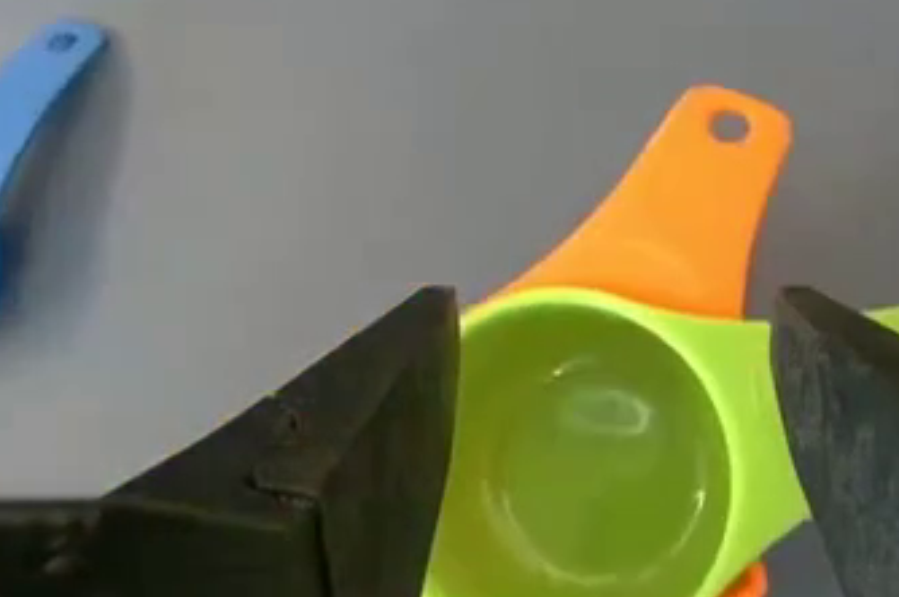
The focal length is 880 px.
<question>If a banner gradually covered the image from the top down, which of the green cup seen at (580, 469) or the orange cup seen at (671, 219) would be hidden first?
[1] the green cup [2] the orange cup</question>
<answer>2</answer>
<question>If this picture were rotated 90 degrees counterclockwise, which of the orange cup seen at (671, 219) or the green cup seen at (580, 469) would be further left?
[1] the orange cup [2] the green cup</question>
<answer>1</answer>
